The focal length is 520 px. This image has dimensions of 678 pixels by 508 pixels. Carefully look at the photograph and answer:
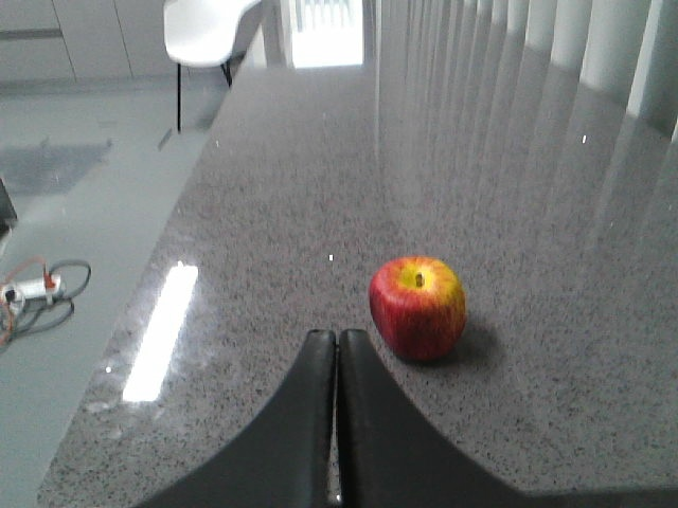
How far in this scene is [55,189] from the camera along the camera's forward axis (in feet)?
8.363

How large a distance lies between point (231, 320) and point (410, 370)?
15.5 cm

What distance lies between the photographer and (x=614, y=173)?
65.3cm

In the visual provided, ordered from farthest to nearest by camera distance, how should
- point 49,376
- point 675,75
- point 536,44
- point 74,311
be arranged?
point 74,311 → point 49,376 → point 536,44 → point 675,75

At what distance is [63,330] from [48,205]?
37.75 inches

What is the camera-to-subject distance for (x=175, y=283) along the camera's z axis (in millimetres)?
486

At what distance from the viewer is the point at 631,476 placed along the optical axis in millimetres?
313

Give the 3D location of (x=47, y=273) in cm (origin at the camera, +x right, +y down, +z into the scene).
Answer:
(-108.3, 13.5, 196.2)

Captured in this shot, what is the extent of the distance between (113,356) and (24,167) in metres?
2.827

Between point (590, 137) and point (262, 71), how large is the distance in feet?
2.182

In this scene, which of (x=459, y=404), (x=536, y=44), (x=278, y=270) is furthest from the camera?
(x=536, y=44)

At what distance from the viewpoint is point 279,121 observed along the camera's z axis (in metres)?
0.849

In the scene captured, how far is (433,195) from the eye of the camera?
618 millimetres

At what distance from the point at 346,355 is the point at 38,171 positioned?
307.3 cm

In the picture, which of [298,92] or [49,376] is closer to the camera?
[298,92]

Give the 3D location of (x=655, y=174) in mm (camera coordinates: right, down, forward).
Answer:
(388, -78, 646)

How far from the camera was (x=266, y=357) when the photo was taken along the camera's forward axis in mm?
402

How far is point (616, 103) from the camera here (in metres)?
0.869

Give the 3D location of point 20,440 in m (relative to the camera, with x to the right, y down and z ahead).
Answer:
(-0.810, 0.520, 1.344)

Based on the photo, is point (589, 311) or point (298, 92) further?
point (298, 92)

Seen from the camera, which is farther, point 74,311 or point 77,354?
point 74,311

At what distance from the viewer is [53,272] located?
6.446 feet

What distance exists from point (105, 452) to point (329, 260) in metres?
0.250
